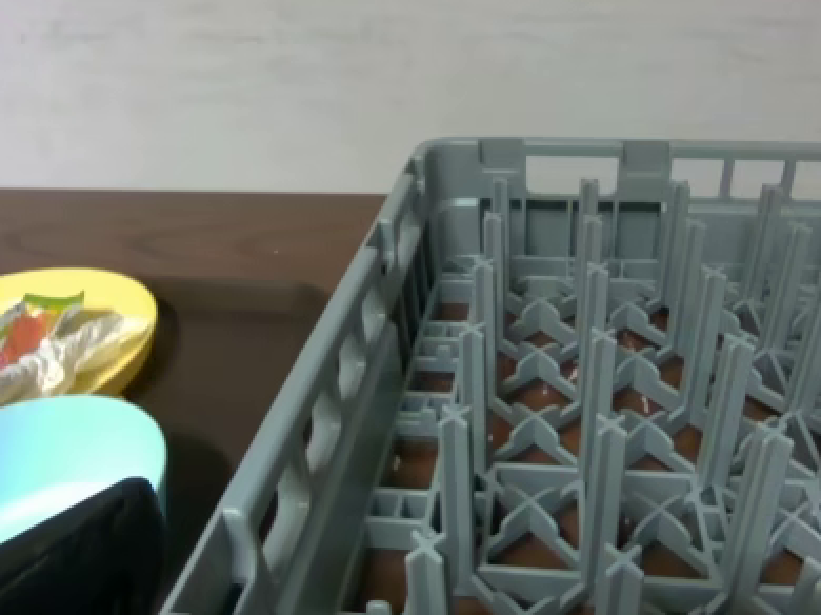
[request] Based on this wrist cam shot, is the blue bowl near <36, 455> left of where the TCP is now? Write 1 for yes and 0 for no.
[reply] 1
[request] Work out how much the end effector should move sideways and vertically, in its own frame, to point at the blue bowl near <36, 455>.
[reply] left by 20.0 centimetres, down by 12.2 centimetres
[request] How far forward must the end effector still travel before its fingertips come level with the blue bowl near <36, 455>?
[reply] 16.8 centimetres
